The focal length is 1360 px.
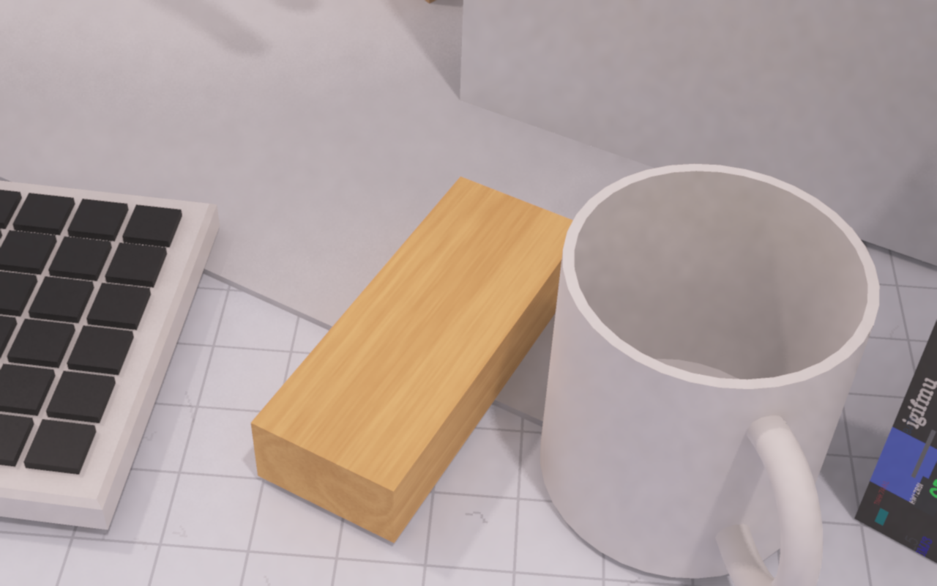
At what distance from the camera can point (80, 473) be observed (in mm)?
393

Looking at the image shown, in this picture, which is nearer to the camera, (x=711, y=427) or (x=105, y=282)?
(x=711, y=427)

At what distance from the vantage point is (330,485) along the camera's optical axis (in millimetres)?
393

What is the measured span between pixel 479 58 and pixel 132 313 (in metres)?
0.172

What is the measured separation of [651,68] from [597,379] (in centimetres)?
17.3

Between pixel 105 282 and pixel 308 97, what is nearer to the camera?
pixel 105 282

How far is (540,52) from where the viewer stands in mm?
506

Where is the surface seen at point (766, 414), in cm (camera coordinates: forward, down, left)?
(33.9, 3.0, -7.4)

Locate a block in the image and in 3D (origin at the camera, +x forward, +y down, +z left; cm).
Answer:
(415, 360), at (41.2, 2.0, 1.6)

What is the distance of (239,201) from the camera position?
49.6 cm

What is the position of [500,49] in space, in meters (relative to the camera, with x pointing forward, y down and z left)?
(0.514, -0.092, -0.012)

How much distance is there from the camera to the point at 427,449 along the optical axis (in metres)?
0.391

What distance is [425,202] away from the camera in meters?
0.499

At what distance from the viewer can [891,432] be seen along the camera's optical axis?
38.0cm

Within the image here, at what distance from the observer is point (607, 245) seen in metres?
0.394

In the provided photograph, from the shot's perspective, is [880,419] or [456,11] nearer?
[880,419]

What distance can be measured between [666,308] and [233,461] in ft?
0.469

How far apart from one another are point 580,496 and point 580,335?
0.060 meters
